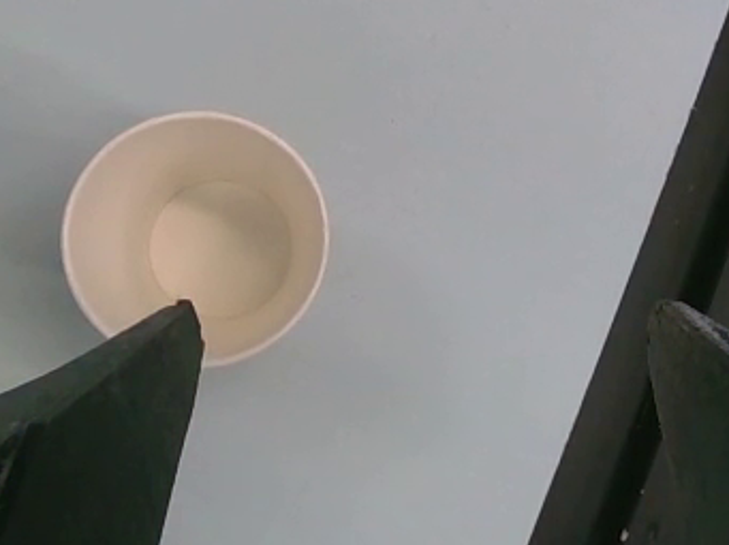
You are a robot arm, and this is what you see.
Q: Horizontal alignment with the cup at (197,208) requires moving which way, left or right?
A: left
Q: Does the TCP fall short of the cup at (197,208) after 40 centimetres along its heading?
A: No
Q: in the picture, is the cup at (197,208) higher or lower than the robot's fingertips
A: Higher
